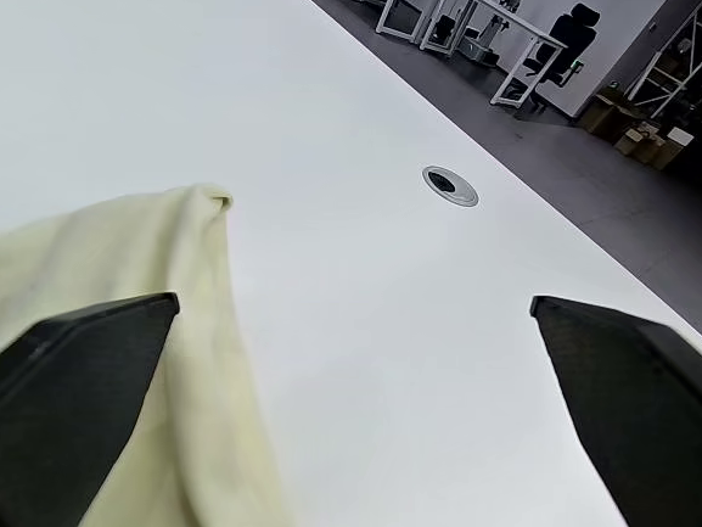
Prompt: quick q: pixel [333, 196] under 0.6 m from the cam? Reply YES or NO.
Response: YES.

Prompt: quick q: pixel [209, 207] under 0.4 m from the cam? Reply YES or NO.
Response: YES.

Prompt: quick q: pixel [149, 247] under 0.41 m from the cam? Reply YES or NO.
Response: YES.

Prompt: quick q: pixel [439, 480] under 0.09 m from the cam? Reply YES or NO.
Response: NO.

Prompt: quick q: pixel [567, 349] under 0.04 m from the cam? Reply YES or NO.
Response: NO.

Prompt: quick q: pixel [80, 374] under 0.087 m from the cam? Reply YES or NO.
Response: YES.

